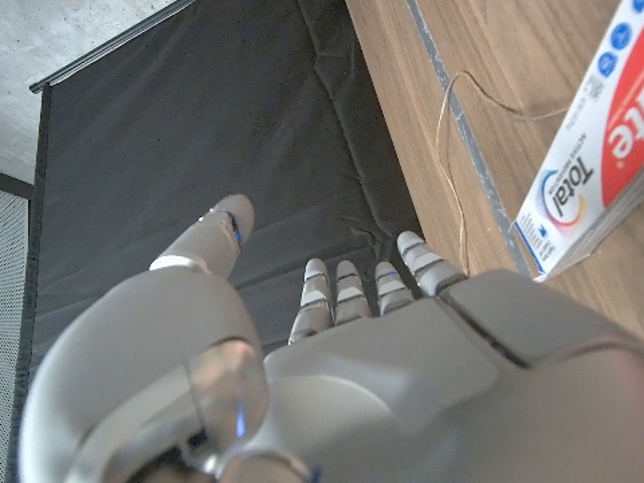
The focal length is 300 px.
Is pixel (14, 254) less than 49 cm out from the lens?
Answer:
No
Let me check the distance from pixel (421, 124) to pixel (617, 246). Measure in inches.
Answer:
My estimate is 10.7 in.
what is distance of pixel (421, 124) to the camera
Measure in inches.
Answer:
About 15.2 in.
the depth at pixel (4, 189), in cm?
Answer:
I'd say 121.5 cm.
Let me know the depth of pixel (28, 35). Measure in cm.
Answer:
85.8 cm from the camera.
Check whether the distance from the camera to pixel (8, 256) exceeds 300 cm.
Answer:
No
